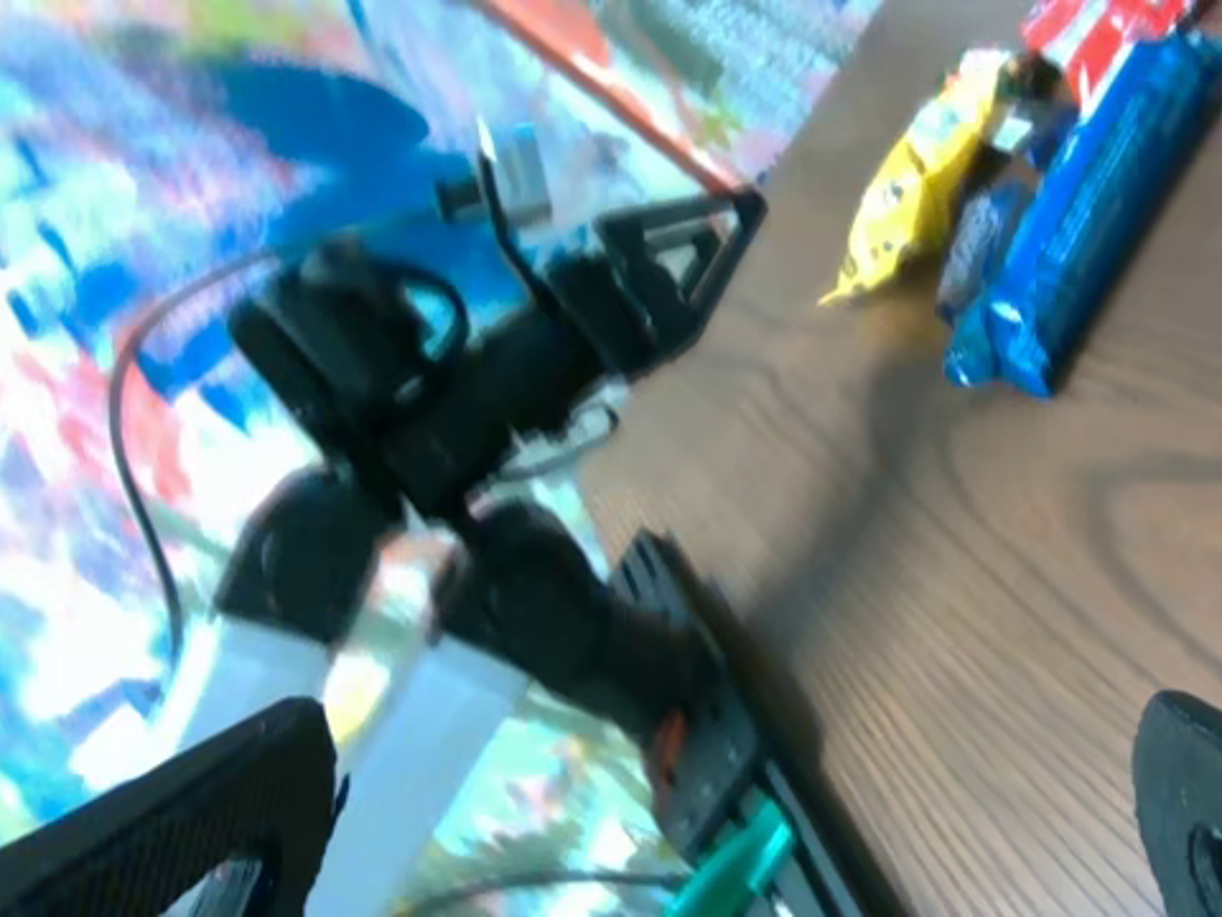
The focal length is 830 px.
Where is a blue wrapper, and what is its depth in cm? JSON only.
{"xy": [1022, 327], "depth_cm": 35.3}
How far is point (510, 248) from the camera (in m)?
0.37
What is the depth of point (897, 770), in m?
0.32
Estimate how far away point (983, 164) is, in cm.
50.9
